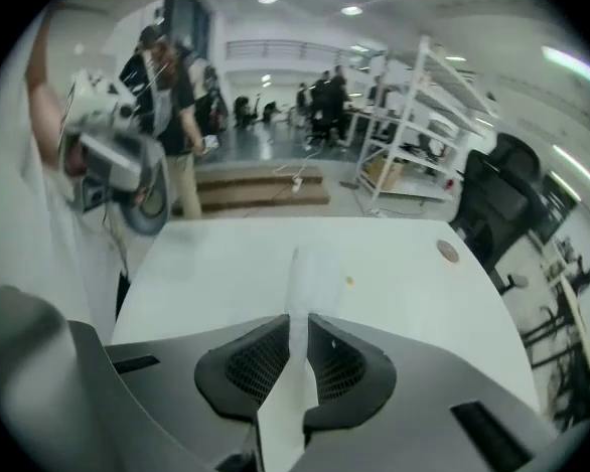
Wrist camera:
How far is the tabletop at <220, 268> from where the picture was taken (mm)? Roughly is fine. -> 177
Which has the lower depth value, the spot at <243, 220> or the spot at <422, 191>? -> spot at <243, 220>
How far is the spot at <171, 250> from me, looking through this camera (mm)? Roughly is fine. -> 192
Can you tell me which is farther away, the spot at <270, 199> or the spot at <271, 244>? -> spot at <270, 199>
